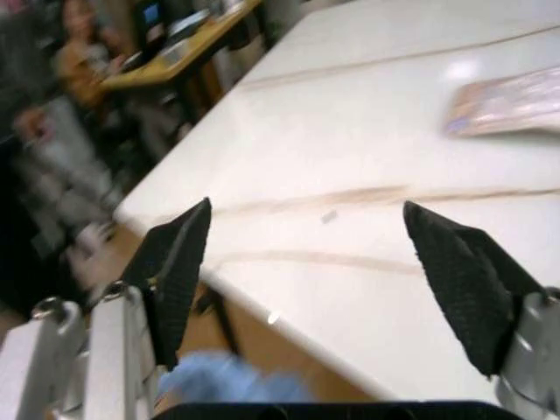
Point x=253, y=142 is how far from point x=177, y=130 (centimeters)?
Approx. 173.4 cm.

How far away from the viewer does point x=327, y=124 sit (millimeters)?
Approx. 493 mm.

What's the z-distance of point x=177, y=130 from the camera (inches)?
Approx. 82.9 in.

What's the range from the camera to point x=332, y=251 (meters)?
Approx. 0.325 m.

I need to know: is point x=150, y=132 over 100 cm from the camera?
Yep.

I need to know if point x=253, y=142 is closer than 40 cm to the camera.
Nope.

